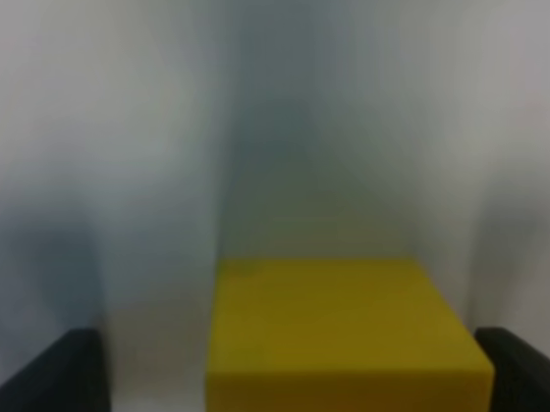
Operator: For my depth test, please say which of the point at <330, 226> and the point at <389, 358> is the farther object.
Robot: point at <330, 226>
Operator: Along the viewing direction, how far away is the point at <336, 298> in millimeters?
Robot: 114
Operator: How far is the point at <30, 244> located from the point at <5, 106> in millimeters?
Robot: 29
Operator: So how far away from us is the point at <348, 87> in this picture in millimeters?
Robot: 124
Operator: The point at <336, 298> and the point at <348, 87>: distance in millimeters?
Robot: 44
